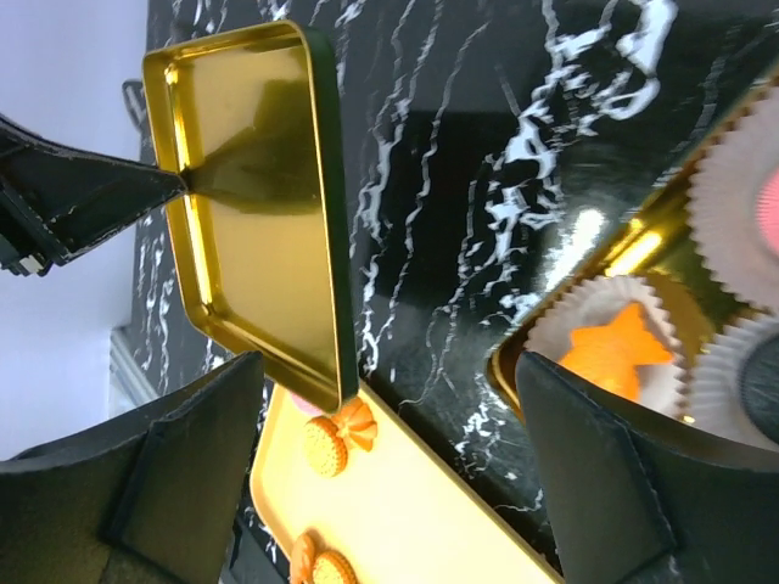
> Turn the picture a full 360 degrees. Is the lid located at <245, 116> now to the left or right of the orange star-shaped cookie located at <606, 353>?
left
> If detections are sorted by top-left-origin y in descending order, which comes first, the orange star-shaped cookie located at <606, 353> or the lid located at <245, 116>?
the orange star-shaped cookie
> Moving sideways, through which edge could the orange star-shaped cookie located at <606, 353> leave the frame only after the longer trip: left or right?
left
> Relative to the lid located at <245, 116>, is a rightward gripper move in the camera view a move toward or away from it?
away from
